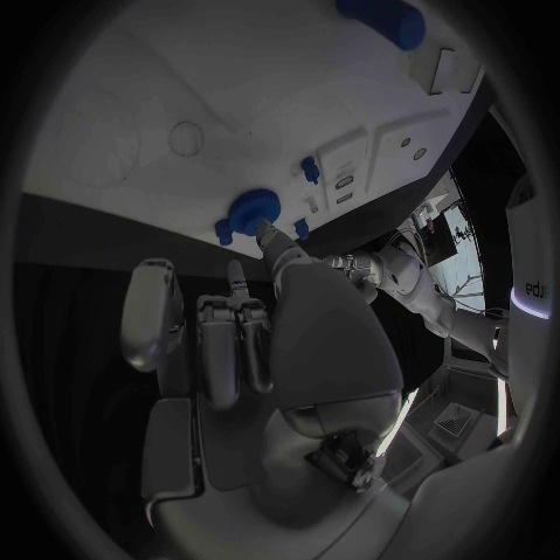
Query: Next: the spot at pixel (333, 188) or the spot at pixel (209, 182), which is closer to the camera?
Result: spot at pixel (209, 182)
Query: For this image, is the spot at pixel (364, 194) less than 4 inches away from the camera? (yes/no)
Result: No
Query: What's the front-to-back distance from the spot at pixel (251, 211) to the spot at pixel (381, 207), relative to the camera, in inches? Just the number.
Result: 5.7
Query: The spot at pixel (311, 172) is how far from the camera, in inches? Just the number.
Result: 5.1
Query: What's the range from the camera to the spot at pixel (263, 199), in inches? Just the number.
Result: 5.9
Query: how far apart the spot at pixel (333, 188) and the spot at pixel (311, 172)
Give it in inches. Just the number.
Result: 2.3
